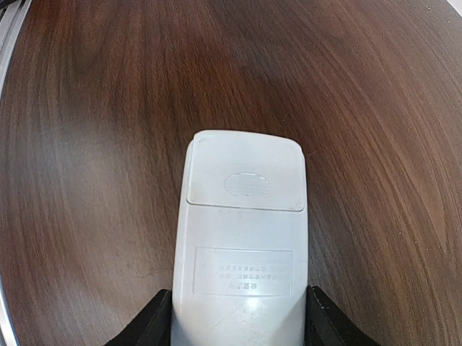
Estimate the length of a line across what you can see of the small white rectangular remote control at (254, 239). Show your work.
True span: about 5.1 cm
Edge pixels: (177, 237), (308, 242)
Apparent span = sqrt((308 - 177)^2 + (242 - 237)^2) = 131 px
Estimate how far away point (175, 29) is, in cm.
14.7
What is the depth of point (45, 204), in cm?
10.3
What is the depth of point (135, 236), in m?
0.105
